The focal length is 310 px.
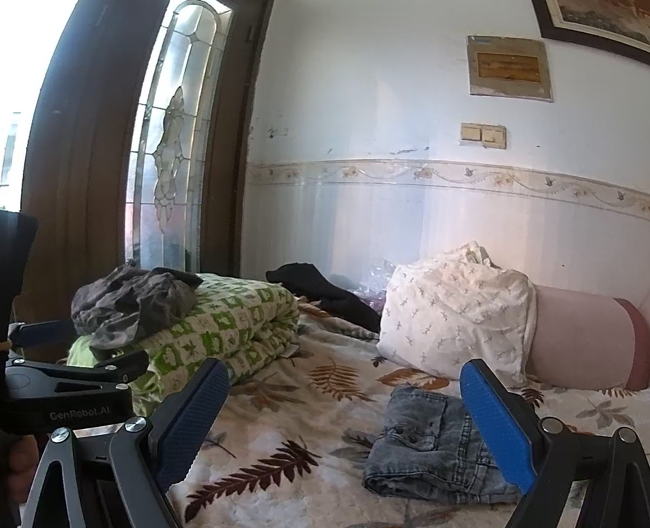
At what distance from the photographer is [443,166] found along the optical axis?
0.996 metres

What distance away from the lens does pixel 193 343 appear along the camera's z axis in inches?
16.51

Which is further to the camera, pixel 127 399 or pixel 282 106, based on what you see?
pixel 282 106

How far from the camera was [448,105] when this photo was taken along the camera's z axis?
0.957 meters

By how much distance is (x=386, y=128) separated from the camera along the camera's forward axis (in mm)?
1096

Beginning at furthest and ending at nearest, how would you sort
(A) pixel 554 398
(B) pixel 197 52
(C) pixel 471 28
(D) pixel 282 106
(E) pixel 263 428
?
(D) pixel 282 106, (B) pixel 197 52, (C) pixel 471 28, (A) pixel 554 398, (E) pixel 263 428

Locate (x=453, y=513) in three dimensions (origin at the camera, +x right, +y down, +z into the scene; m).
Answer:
(0.155, 0.308, 0.255)

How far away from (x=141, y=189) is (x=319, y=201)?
2.397 ft

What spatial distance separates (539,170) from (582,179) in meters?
0.168

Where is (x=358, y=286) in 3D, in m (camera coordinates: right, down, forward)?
(0.133, 0.088, 1.211)

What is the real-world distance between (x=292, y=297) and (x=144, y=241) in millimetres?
694

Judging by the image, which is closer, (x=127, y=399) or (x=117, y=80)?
(x=127, y=399)

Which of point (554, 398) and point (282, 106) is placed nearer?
point (554, 398)

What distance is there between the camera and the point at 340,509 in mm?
274

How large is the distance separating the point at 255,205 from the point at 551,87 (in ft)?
4.623

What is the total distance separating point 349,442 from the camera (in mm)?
414

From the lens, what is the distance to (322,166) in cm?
125.7

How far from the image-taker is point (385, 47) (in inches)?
41.10

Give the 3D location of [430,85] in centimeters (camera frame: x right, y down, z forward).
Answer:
(39.6, -69.4, 98.1)

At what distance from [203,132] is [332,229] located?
70.5 centimetres

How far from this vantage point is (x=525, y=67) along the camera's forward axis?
76.5cm

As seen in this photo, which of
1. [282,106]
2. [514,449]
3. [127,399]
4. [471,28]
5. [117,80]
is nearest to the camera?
[514,449]

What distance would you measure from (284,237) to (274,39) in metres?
1.106
